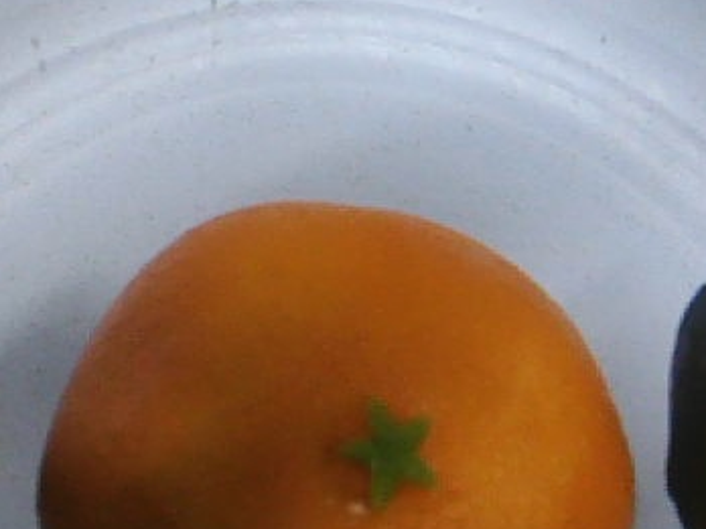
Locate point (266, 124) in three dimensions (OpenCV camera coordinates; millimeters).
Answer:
(-16, -26, 180)

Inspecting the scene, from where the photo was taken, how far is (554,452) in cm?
11.2

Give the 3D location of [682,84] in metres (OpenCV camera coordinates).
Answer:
(0.060, -0.033, 0.179)

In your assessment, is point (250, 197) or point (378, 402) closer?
point (378, 402)

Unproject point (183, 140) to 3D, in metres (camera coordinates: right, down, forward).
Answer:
(-0.030, -0.022, 0.177)

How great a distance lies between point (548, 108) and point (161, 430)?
0.107 m

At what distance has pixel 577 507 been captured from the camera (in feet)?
0.366

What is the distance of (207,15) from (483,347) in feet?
0.307

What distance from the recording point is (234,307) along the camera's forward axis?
113 mm

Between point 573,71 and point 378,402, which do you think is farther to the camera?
point 573,71

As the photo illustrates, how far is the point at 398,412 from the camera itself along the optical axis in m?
0.108

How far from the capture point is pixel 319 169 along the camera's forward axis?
0.180 meters

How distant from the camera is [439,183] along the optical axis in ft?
0.597

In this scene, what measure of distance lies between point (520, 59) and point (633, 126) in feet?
0.080

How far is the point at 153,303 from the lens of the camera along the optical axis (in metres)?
0.117

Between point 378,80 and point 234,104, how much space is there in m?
0.027

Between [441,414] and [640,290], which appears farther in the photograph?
[640,290]

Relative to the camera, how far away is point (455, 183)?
18.2 cm

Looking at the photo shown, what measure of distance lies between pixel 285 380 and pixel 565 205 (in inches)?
3.59

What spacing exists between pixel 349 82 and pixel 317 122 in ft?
0.033

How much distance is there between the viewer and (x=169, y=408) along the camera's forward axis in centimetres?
10.9
